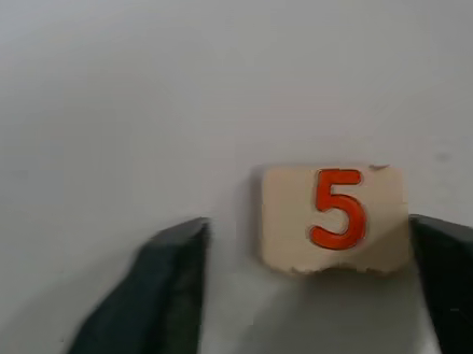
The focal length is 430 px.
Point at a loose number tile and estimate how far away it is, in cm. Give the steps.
Position in the image: (334, 217)
Edge pixels: (258, 219), (407, 217)
Apparent size = √((407 − 258)² + (219 − 217)²) = 149 px
Real size ≈ 3.6 cm
Depth = focal length × real size / apparent size = 430 × 3.6 / 149 = 10.4 cm
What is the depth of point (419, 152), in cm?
11.4
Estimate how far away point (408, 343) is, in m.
0.094
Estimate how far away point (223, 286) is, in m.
0.098
